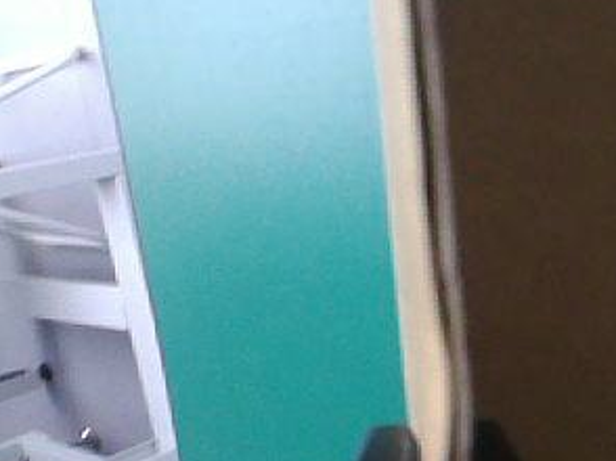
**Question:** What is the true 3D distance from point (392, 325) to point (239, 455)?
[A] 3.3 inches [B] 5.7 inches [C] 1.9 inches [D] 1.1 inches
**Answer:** B

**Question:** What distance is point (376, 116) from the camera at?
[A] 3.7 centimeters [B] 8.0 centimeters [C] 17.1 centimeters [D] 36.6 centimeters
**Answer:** D

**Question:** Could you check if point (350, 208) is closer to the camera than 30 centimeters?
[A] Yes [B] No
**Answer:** B

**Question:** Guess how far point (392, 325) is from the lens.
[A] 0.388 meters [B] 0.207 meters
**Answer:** A

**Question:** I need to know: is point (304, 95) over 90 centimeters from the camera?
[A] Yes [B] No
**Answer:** B

